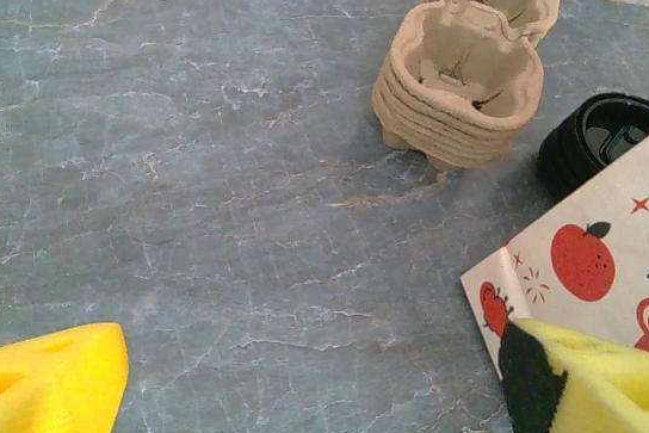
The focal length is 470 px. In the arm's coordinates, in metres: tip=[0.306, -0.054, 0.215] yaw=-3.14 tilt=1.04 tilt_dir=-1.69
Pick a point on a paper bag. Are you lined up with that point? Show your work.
Paper bag: at (599, 268)
Spot straight below the gripper: (240, 426)
Error right in the picture ≈ 0.139 m
Error up in the picture ≈ 0.051 m
Picture right, in the arm's axes = (cos(yaw), sin(yaw)) = (cos(-3.14), sin(-3.14)) = (-1.000, -0.002)
Picture up, in the arm's axes = (-sin(yaw), cos(yaw)) = (0.002, -1.000)
Move = error right × picture right + error up × picture up = 0.139 × (-1.000, -0.002) + 0.051 × (0.002, -1.000) = (-0.139, -0.051) m
Goal = tip + move = (0.306, -0.054) + (-0.139, -0.051) = (0.167, -0.105) m
Distance to move = √((-0.139)² + (-0.051)²) = 0.148 m
Lined up (within 0.02 m)? 0.148 ≥ 0.02, so no
